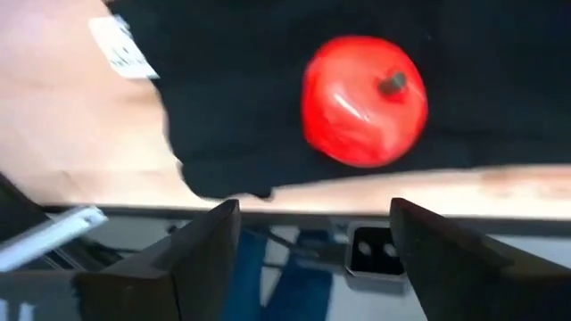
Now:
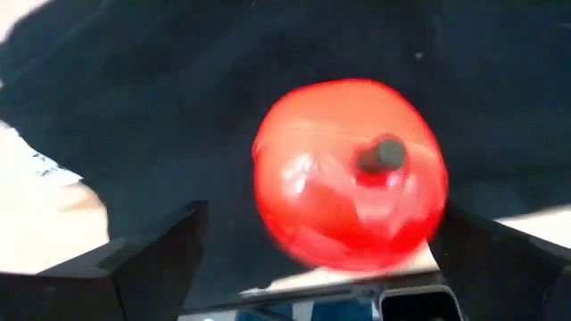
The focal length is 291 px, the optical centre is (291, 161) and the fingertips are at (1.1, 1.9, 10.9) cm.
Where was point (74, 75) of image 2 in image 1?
out of view
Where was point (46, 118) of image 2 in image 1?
[156, 14]
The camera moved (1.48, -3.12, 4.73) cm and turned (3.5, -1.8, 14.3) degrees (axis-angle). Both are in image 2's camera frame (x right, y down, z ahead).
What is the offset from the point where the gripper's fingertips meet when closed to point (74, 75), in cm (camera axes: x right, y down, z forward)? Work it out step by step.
Match in image 1: out of view, so can't triangulate
Depth ≈ 10.9 cm
Right of the camera = (x - centre x) * depth / focal length = (74 - 291) * 10.9 / 291 = -8.1 cm
Down from the camera = (y - centre y) * depth / focal length = (75 - 161) * 10.9 / 291 = -3.2 cm
From the fingertips = (right, down, depth) - fingertips = (-8.1, -3.2, 10.9) - (1.1, 1.9, 10.9) = (-9.2, -5.1, 0.0) cm
Between the fingers? no
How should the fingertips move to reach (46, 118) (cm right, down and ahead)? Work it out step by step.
Match in image 1: (156, 14)
Lens distortion: small
Without the rotation = (156, 14) rotated by (-3.5, 1.8, -14.3) degrees = (141, 72)
Shift in x = 141 - 46 = 95 px
Pixels from centre = 141 - 291 = -150 px
Depth = (focal length * move right - pixels from centre * move ahead) / shift = (291 * 1.48 - (-150) * 4.73) / 95 = (430.68 - (-709.5)) / 95 = 1140.18 / 95 = 12.0 cm
Right of the camera = (x - centre x) * depth / focal length = (46 - 291) * 12.0 / 291 = -10.1 cm
Down from the camera = (y - centre y) * depth / focal length = (118 - 161) * 12.0 / 291 = -1.8 cm
From the fingertips = (right, down, depth) - fingertips = (-10.1, -1.8, 12.0) - (1.1, 1.9, 10.9) = (-11.2, -3.7, 1.1) cm
Between the fingers? no
